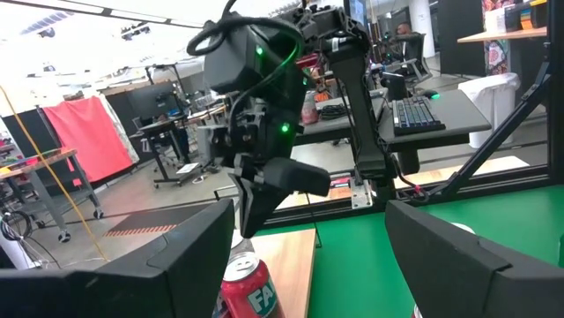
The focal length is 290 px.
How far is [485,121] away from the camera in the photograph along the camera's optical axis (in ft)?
2.878

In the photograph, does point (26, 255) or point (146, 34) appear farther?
point (146, 34)

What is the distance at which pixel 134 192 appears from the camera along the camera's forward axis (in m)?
4.526

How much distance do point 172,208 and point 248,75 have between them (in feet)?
11.522

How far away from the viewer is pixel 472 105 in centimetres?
105.8

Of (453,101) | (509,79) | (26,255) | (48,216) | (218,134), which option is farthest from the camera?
(48,216)

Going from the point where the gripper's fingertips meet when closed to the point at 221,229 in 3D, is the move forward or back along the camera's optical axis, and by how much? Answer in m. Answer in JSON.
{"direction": "back", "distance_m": 0.021}

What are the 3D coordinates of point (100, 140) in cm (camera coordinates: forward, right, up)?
(510.9, -332.7, 37.3)

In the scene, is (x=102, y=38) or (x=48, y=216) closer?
(x=48, y=216)

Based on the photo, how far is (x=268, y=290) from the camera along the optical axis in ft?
1.178

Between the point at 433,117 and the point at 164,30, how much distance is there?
534.7cm

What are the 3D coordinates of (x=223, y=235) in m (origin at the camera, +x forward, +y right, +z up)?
(0.091, -0.019, -0.023)

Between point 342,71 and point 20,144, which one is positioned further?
point 20,144

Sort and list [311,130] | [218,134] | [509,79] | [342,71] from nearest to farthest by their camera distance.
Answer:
1. [218,134]
2. [342,71]
3. [311,130]
4. [509,79]

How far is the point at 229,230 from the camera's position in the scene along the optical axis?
98mm

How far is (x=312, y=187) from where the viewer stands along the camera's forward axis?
27.2cm

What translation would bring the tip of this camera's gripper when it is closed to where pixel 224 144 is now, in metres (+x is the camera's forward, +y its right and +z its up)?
(0.181, -0.071, 0.036)

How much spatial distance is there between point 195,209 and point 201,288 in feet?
10.985

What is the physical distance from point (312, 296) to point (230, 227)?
466 mm

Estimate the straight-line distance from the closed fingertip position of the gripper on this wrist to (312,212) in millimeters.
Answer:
664

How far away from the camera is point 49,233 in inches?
145.50

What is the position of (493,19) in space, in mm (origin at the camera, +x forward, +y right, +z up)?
(2600, 1920, 1302)

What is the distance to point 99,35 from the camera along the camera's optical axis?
193.37 inches

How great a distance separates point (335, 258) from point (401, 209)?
1.724 feet

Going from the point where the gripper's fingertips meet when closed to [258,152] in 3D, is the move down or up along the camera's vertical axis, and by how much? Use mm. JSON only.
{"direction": "up", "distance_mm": 29}

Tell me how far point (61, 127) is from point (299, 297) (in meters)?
5.636

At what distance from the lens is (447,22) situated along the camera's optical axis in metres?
4.310
